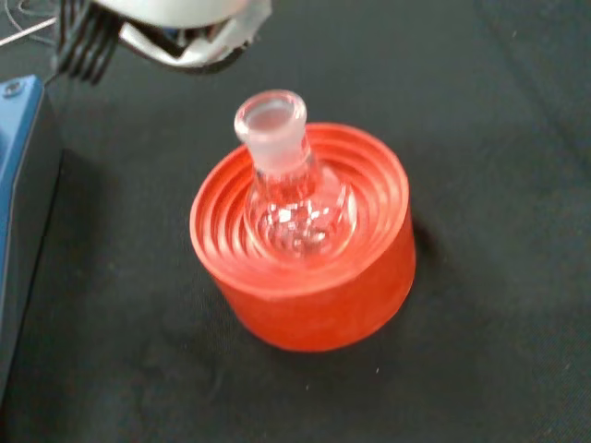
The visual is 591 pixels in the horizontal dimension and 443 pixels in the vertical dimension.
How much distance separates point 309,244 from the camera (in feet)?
0.79

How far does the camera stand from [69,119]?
400mm

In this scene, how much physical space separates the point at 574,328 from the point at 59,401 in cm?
22.7

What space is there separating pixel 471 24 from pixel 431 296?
0.20 m

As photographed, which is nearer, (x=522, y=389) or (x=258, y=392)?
(x=522, y=389)

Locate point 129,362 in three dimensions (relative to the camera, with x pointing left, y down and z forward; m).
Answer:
(0.079, 0.066, 0.267)

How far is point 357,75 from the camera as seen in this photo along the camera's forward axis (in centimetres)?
36.1

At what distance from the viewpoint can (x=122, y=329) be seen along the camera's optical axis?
0.28 metres

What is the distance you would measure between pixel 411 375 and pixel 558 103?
0.17 metres

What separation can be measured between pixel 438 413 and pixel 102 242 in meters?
0.20

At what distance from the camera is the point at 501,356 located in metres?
0.23

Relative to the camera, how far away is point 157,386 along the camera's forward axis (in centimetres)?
25.5

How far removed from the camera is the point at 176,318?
276 mm

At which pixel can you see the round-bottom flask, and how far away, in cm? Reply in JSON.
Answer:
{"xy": [296, 198], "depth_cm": 22.9}

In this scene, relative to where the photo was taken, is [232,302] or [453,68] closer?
[232,302]

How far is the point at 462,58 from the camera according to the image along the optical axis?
34.8 cm

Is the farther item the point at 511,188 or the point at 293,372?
the point at 511,188

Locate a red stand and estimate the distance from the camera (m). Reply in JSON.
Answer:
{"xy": [304, 277], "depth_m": 0.230}

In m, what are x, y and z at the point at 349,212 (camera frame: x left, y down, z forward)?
(-0.022, -0.004, 0.240)
